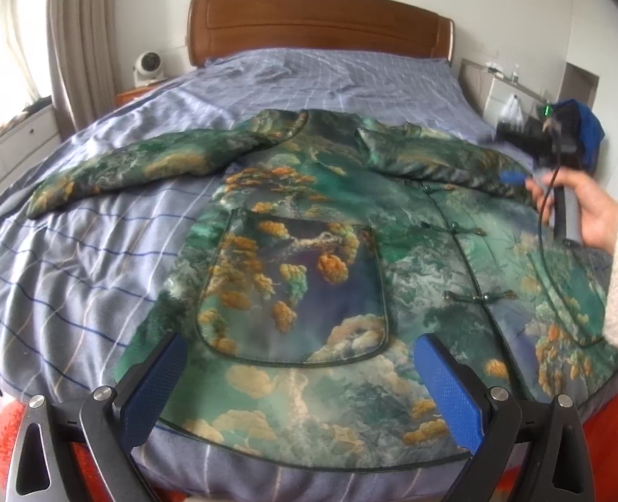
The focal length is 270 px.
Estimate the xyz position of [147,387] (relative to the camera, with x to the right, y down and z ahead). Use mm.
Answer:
(-54, 46, 71)

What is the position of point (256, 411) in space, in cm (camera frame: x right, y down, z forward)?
(-2.8, 8.8, 12.9)

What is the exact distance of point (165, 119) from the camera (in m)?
0.51

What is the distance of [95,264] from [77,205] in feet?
0.42

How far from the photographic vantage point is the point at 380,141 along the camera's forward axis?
1.272ft

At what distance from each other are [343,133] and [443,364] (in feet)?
1.42

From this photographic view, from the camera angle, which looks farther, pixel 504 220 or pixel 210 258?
pixel 504 220

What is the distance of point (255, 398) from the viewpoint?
0.14 meters

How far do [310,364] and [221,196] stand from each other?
0.18 metres

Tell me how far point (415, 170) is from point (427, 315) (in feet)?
0.76

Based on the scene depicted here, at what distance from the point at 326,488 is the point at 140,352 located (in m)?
0.14

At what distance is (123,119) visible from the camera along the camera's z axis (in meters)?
0.49

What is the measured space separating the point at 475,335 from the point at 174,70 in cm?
236.9

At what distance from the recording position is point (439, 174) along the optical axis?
0.35 meters

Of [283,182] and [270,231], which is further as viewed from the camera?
[283,182]

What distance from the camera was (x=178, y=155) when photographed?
0.29 m

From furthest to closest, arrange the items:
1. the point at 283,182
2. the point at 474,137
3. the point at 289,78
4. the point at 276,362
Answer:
the point at 289,78 > the point at 474,137 > the point at 283,182 > the point at 276,362

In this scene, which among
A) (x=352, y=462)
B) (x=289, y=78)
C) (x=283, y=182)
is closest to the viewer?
(x=352, y=462)

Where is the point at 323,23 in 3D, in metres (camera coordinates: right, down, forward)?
(0.111, -1.584, 1.400)

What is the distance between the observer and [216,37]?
4.512ft

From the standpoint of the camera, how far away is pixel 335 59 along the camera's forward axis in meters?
1.37

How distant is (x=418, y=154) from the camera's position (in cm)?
36.7

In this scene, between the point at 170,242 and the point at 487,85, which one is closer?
the point at 170,242
